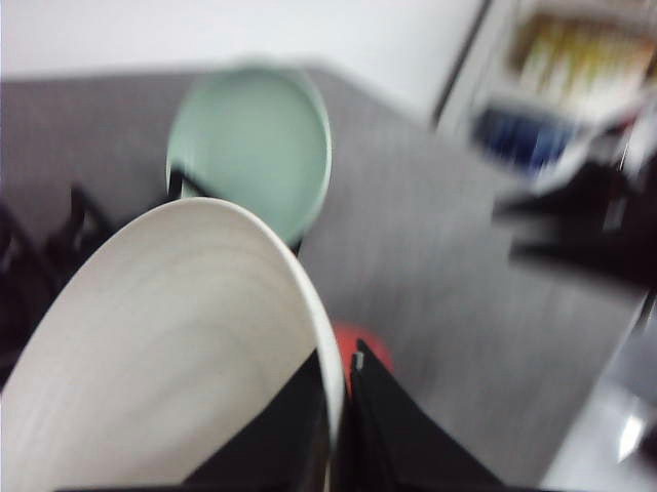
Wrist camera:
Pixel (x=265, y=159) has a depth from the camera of 18.3 inches.
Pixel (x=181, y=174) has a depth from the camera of 17.9 inches.
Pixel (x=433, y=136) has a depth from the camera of 35.3 inches.
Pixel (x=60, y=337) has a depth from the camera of 7.6 inches.
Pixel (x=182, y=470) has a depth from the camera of 6.7 inches.
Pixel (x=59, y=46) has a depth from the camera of 26.0 inches.
